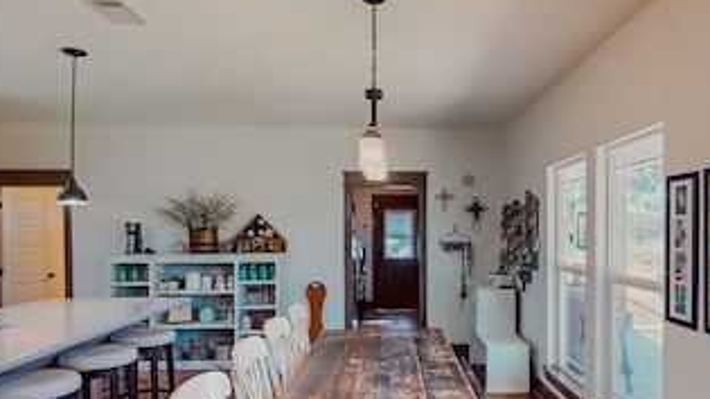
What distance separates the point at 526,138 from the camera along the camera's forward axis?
17.8 feet

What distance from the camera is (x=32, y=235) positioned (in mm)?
6814

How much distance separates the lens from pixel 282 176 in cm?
650

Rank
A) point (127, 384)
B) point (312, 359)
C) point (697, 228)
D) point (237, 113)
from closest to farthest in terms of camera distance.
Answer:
point (697, 228), point (312, 359), point (127, 384), point (237, 113)

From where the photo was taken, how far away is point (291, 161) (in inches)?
256

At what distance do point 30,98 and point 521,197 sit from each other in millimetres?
4363

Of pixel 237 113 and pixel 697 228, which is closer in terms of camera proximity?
pixel 697 228

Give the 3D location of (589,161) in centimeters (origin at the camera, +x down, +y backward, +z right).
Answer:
(-25, -378, 155)

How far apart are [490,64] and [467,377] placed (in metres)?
2.25

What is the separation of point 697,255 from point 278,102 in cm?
372

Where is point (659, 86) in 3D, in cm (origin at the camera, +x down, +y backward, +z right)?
(-54, -277, 147)

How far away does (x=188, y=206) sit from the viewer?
6.40 metres

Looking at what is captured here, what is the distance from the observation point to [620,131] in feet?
10.7

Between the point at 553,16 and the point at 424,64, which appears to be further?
the point at 424,64

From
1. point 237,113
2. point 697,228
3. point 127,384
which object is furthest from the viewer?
point 237,113

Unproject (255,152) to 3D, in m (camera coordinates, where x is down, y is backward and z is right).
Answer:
(-0.48, -6.53, -1.01)

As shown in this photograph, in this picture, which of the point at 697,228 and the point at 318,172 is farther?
the point at 318,172

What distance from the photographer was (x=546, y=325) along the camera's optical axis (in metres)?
4.77

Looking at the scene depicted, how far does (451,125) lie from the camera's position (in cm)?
621

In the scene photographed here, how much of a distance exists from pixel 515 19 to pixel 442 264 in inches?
145

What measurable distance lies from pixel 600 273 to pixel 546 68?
1.46m

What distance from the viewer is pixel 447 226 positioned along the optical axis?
21.0 ft

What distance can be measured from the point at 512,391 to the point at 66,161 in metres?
5.06
